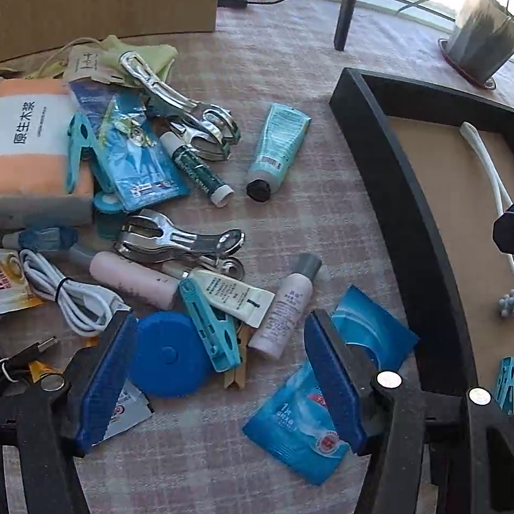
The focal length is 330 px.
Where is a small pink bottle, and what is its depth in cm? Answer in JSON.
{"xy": [281, 316], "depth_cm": 17.9}
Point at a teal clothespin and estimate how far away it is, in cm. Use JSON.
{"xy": [209, 327], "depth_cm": 16.8}
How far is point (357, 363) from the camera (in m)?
0.080
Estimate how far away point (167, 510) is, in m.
0.138
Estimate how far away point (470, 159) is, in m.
0.291
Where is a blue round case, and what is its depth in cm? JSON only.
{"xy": [169, 356], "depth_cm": 16.7}
